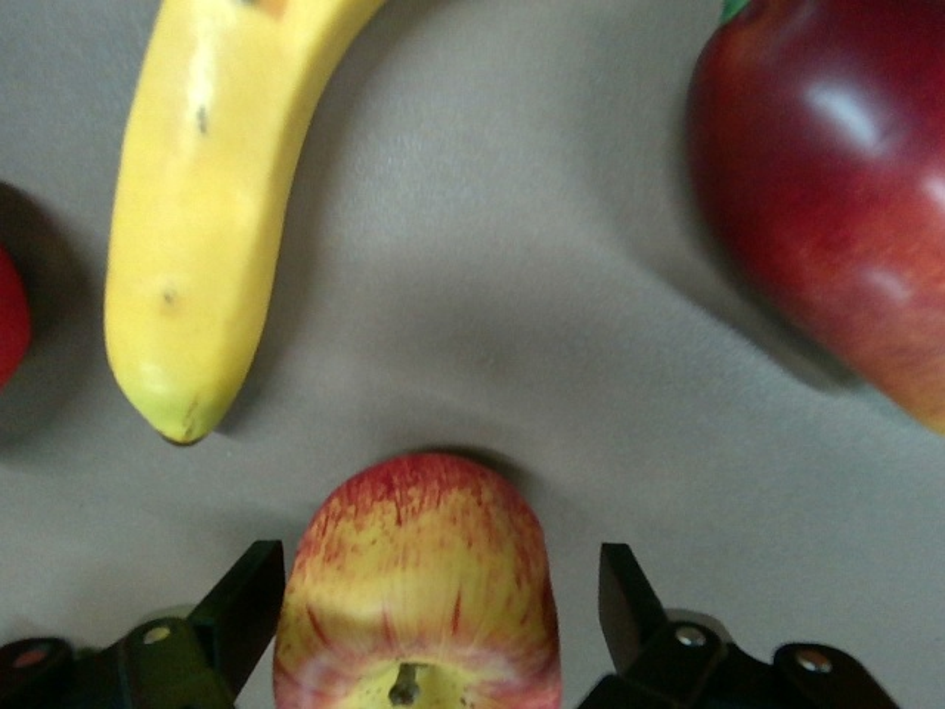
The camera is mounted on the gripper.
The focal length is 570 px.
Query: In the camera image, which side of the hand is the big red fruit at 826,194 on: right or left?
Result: Right.
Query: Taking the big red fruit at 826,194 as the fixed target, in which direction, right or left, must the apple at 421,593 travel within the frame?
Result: Right.
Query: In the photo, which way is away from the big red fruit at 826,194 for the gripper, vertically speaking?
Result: Down.
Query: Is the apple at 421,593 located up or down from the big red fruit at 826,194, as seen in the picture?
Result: Down.
